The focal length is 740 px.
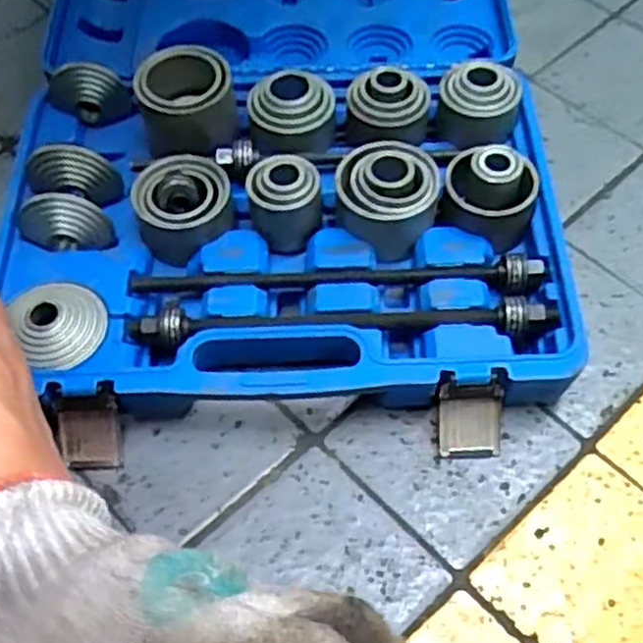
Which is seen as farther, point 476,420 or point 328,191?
point 328,191

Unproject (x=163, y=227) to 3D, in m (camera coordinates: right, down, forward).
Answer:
(-0.135, -0.078, 0.647)

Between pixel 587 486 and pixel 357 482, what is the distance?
177mm

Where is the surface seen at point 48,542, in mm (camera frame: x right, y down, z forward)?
(-98, 80, 260)

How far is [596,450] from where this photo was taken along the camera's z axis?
57.5 cm

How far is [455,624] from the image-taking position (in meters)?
0.500

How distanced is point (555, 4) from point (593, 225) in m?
0.324

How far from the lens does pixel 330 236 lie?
2.133 ft

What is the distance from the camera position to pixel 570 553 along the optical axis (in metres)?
0.525

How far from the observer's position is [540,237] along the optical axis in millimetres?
645

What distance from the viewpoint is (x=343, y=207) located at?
647mm

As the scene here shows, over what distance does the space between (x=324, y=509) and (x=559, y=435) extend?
0.197m

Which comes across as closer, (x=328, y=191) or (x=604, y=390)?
(x=604, y=390)

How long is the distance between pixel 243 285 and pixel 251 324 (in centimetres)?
5.0

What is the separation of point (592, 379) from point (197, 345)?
1.063ft

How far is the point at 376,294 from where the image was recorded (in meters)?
0.631

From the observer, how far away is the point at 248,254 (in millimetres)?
645

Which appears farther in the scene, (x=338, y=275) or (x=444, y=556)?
(x=338, y=275)

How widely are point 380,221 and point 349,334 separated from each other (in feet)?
0.355

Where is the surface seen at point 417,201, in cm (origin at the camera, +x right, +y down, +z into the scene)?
(8.0, -9.7, 63.0)

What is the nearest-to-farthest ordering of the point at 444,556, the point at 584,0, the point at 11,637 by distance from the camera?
the point at 11,637, the point at 444,556, the point at 584,0

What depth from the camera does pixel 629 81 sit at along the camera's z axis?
2.621 ft

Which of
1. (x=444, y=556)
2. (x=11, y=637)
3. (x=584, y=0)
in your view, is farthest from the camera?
(x=584, y=0)
